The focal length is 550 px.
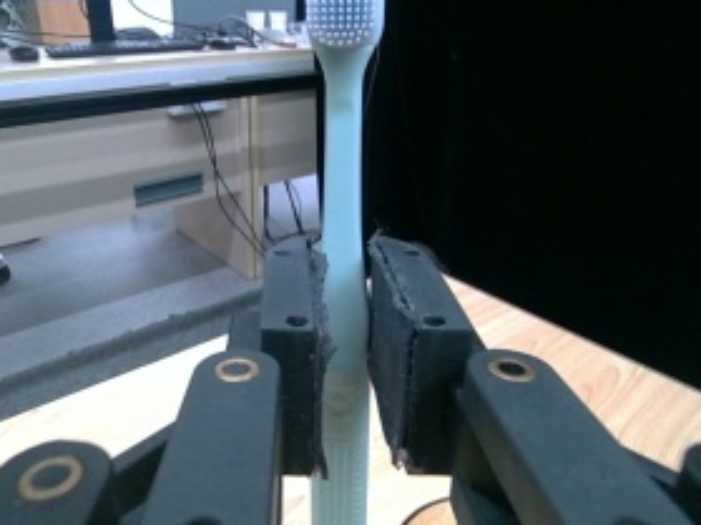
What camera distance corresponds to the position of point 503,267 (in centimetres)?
144.6

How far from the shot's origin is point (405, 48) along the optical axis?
4.975ft

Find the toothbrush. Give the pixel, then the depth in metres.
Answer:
[345,179], 0.097 metres

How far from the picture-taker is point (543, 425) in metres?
0.064

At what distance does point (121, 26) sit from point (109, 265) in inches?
32.60

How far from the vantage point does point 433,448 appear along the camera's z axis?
85 millimetres

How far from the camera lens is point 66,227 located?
1390 mm

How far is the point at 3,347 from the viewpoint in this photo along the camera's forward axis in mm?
1441

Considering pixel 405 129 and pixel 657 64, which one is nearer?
pixel 657 64

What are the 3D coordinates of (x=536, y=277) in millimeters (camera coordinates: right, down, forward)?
(443, 36, 1374)

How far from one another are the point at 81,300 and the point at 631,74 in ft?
5.249

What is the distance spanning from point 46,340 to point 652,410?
4.998 ft

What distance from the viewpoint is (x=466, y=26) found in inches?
53.30

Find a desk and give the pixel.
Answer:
[8,141]

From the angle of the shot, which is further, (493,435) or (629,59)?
(629,59)

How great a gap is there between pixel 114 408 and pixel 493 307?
36.9 cm

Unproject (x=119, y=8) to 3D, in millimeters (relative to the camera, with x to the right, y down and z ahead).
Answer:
(-729, -804, 1632)

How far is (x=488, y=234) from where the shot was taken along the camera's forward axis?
4.784 ft

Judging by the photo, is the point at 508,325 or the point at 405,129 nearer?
the point at 508,325
